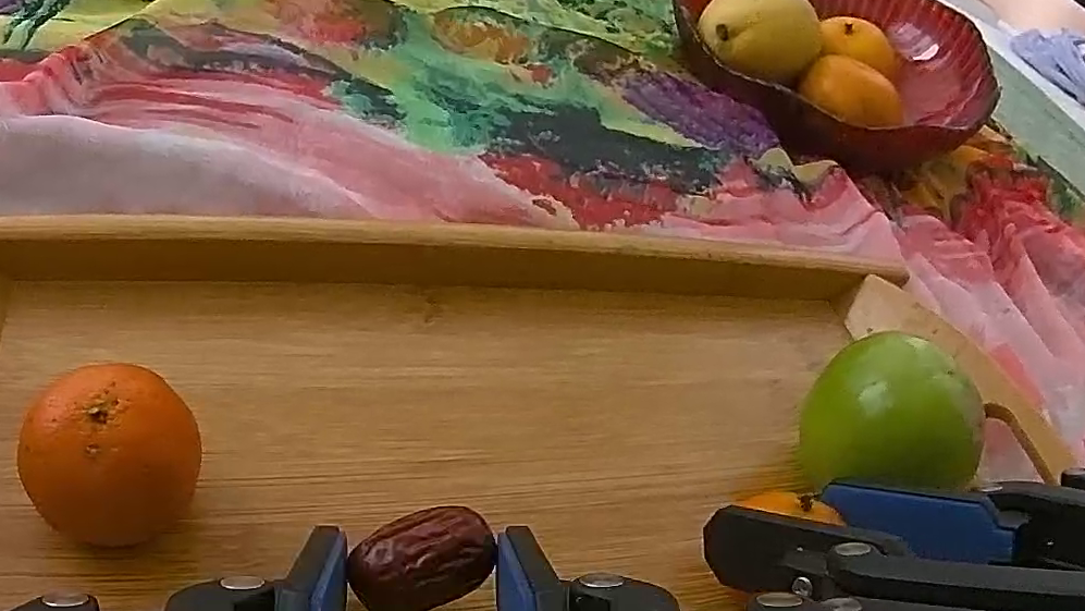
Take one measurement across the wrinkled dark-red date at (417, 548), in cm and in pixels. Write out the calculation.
Physical size: about 1.8 cm
Edge pixels: (405, 515), (439, 607)
Apparent size = sqrt((439 - 405)^2 + (607 - 515)^2) = 98 px
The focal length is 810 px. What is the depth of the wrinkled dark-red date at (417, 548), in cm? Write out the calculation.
Distance from the camera = focal length * physical size / apparent size = 810 * 1.8 / 98 = 14.9 cm
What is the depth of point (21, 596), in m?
0.153
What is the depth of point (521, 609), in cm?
11.3
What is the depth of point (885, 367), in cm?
19.4
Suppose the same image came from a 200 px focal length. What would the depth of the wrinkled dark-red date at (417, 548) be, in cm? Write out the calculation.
Distance from the camera = focal length * physical size / apparent size = 200 * 1.8 / 98 = 3.7 cm
